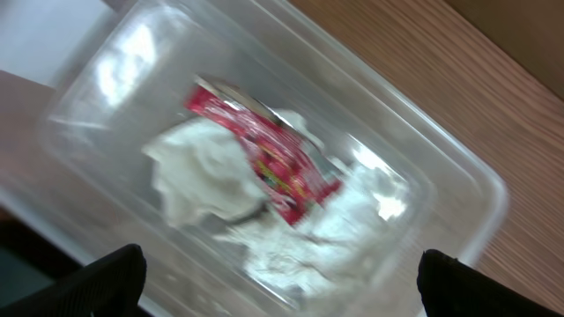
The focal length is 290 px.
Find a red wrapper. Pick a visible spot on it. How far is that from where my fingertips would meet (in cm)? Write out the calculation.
Where the fingertips would meet: pixel (279, 260), depth ≈ 9.5 cm
Red wrapper: pixel (283, 154), depth ≈ 22.8 cm
Forward = object depth - fingertip depth = 22.8 - 9.5 = 13.3 cm
Right of the fingertips ≈ 0.1 cm
Down from the fingertips ≈ -3.8 cm
Total distance = √(forward² + right² + down²) = √(13.3² + 0.1² + (-3.8)²) = 13.8 cm
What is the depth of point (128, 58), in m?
0.26
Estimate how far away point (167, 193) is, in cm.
25.0
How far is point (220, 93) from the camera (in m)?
0.21
